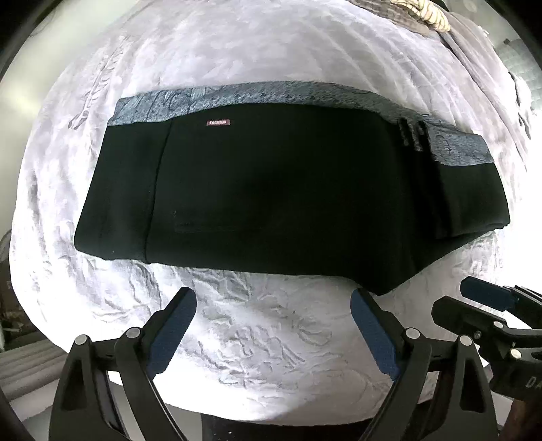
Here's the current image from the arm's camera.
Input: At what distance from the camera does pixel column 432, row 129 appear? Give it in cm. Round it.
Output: Roughly 19 cm.
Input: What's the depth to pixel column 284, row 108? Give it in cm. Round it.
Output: Roughly 21 cm.
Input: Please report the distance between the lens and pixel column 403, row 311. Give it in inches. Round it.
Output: Roughly 7 in.
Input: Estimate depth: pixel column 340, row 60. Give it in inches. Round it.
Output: Roughly 9 in.
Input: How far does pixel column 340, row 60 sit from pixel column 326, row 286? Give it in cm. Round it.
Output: Roughly 32 cm.
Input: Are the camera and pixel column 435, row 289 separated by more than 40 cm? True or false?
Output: False.
